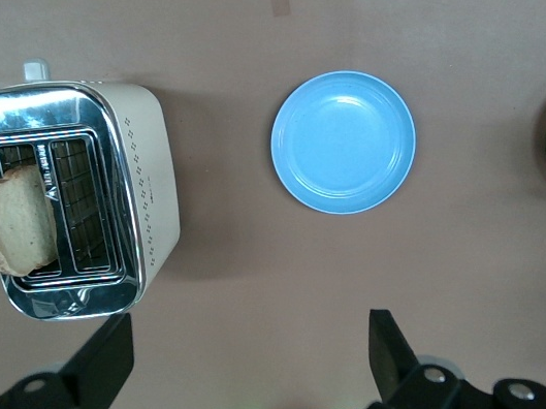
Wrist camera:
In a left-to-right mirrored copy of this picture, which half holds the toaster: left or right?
right

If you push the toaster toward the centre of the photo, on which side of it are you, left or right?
left

